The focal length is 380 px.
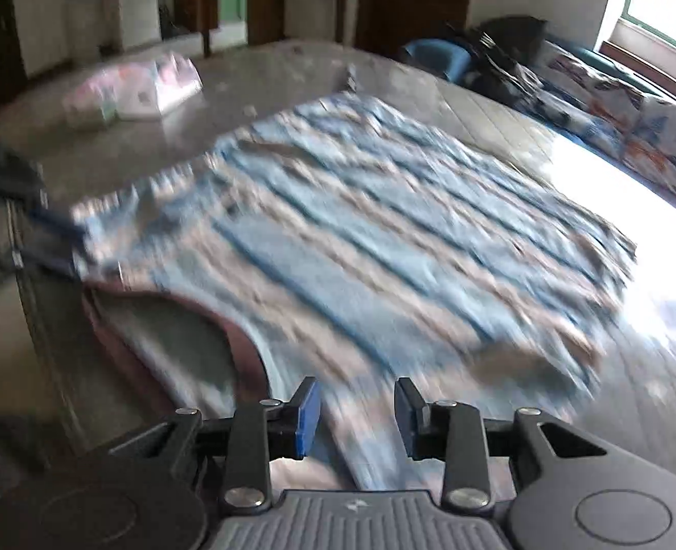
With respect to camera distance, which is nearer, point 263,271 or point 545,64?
point 263,271

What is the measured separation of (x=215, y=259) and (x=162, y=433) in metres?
0.200

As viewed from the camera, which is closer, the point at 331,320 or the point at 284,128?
the point at 331,320

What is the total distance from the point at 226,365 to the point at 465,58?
1.581 m

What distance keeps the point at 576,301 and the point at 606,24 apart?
2107 mm

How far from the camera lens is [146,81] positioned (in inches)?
16.91

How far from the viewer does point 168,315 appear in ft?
0.758

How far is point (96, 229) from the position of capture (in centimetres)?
27.2

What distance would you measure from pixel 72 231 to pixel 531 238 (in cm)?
38.5

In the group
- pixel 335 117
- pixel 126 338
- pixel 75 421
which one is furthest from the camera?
pixel 335 117

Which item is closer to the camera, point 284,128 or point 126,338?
point 126,338

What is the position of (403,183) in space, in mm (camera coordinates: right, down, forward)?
(61, -87, 354)

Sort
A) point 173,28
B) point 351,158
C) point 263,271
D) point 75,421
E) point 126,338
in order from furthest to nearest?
point 173,28
point 351,158
point 263,271
point 126,338
point 75,421

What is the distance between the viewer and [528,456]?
0.215 feet

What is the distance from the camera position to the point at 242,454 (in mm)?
68

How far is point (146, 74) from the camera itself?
434 millimetres

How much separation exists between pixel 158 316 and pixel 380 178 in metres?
0.234

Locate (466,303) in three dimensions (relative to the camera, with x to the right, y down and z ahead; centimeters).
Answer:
(8.9, 1.9, 25.4)

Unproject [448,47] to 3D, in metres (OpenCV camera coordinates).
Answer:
(0.435, -0.932, 1.304)

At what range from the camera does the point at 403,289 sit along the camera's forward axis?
259mm

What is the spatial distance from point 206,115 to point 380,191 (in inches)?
10.79

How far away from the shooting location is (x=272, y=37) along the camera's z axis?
2.773m

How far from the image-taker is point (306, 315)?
237 mm
